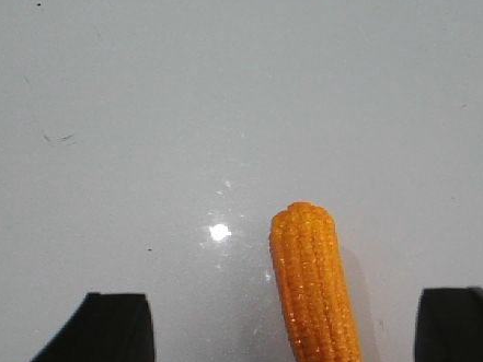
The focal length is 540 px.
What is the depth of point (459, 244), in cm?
36.7
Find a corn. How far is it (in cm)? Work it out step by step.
Pixel: (321, 324)
Edge pixels: (285, 319), (349, 305)
Span in pixels = √((349 - 285)² + (319 - 305)²) = 66 px
Physical span ≈ 4.0 cm
Depth = focal length · physical span / span in pixels = 540 · 4.0 / 66 = 32.7 cm
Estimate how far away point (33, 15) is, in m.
0.617
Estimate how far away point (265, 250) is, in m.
0.396
